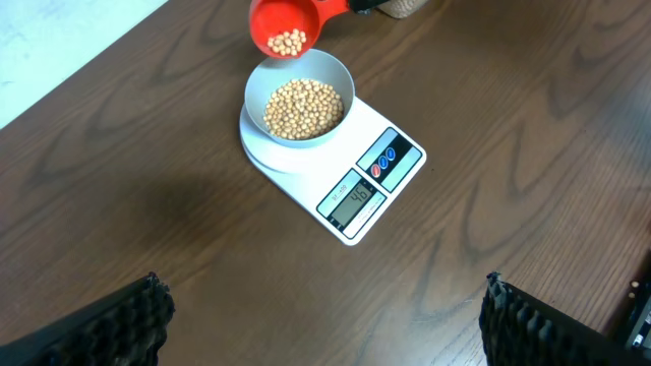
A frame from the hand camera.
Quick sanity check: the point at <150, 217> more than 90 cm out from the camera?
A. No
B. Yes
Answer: A.
